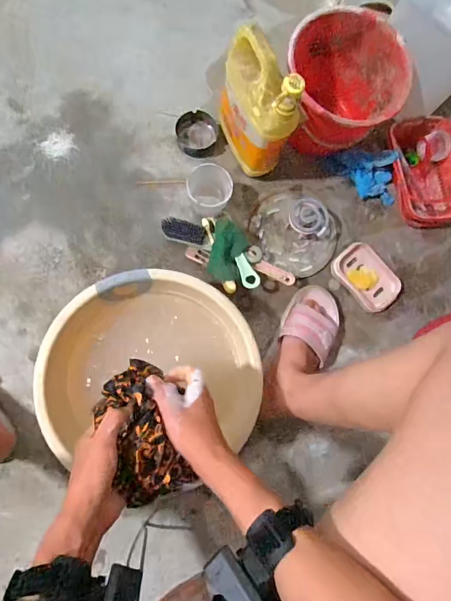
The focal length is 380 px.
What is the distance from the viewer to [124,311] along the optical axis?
24.30 inches

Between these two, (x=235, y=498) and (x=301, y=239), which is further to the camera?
(x=301, y=239)

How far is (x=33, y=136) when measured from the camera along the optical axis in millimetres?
668

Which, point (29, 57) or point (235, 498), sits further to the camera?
point (29, 57)

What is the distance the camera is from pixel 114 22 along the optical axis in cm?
72.9

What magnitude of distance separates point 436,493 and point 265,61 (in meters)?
0.545

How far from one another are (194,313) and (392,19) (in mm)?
588

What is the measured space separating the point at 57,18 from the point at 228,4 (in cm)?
33.1

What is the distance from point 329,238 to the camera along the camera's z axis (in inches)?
28.78

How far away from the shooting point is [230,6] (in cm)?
76.5

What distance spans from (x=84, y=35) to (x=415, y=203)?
70.9cm

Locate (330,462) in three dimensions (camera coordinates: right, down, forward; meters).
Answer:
(0.186, 0.287, 0.675)

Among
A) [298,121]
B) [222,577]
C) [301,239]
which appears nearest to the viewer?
[222,577]

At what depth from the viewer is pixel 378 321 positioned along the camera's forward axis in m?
0.728

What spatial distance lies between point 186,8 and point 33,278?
23.95 inches

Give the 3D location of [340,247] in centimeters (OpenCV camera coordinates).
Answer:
(22.1, -10.1, 72.9)

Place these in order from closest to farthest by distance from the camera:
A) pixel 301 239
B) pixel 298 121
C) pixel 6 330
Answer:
pixel 298 121 → pixel 6 330 → pixel 301 239

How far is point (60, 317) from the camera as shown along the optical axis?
1.769 ft

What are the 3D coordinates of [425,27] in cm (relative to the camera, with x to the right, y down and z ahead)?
(32.4, -44.1, 61.5)

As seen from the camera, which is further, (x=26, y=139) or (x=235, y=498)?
(x=26, y=139)

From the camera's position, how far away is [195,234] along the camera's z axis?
669mm

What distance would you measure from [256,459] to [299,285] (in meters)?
0.320

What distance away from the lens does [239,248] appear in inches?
26.01
